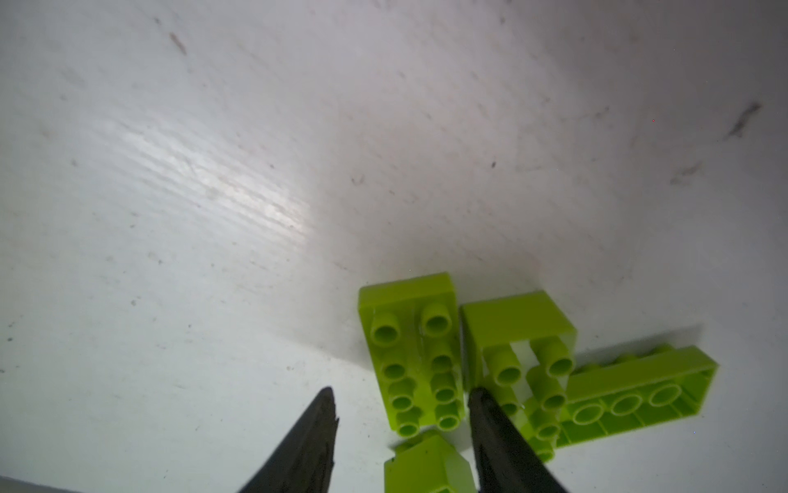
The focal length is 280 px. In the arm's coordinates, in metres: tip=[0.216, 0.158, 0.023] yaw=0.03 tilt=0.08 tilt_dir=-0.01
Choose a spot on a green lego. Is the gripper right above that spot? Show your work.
Green lego: pixel (406, 310)
Spot straight below the gripper: (394, 389)
Offset right in the image ~ 0.004 m
Offset up in the image ~ 0.031 m
Image right, in the arm's axes = (cos(yaw), sin(yaw)) = (cos(0.03), sin(0.03)) = (1.000, 0.030)
Image up, in the arm's axes = (-sin(yaw), cos(yaw)) = (-0.030, 1.000)
Move = offset right * image right + offset up * image up = 0.004 * (1.000, 0.030) + 0.031 * (-0.030, 1.000) = (0.003, 0.031) m
Target = tip + move = (0.216, 0.158) + (0.003, 0.031) = (0.219, 0.189) m
Length of the move = sqrt(0.003**2 + 0.031**2) = 0.031 m
Lined up (within 0.02 m)? 0.031 >= 0.02, so no
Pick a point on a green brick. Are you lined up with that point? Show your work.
Green brick: pixel (647, 391)
Spot straight below the gripper: (394, 389)
Offset right in the image ~ 0.102 m
Offset up in the image ~ -0.010 m
Image right, in the arm's axes = (cos(yaw), sin(yaw)) = (cos(0.03), sin(0.03)) = (1.000, 0.030)
Image up, in the arm's axes = (-sin(yaw), cos(yaw)) = (-0.030, 1.000)
Move = offset right * image right + offset up * image up = 0.102 * (1.000, 0.030) + (-0.010) * (-0.030, 1.000) = (0.102, -0.007) m
Target = tip + move = (0.216, 0.158) + (0.102, -0.007) = (0.318, 0.151) m
Length of the move = sqrt(0.102**2 + (-0.007)**2) = 0.102 m
Lined up (within 0.02 m)? 0.102 >= 0.02, so no
